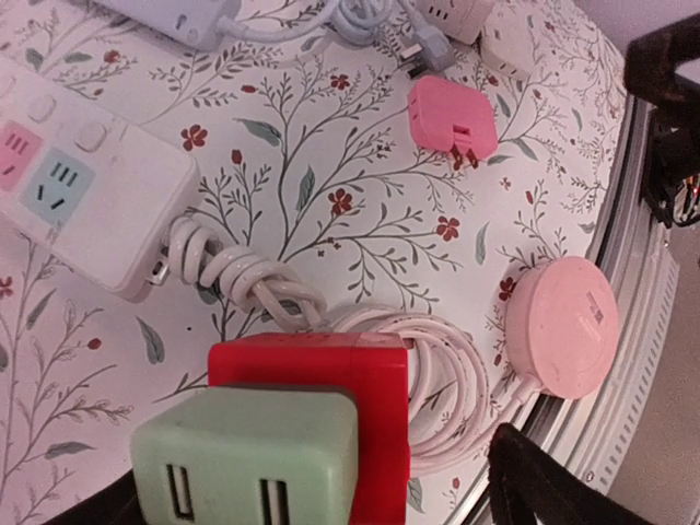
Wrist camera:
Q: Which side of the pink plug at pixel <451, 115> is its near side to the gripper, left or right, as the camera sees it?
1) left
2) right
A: 1) left
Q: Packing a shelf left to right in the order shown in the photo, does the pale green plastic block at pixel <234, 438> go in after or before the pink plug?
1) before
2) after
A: 1) before
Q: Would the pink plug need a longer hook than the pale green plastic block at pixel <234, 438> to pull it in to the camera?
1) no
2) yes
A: 2) yes
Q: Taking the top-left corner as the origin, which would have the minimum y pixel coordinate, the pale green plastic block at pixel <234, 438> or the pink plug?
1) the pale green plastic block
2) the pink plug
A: 2) the pink plug
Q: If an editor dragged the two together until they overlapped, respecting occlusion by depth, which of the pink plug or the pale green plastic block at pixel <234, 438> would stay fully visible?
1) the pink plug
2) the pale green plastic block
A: 2) the pale green plastic block
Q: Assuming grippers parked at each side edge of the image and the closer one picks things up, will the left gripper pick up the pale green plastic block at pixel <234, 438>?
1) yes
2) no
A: 1) yes
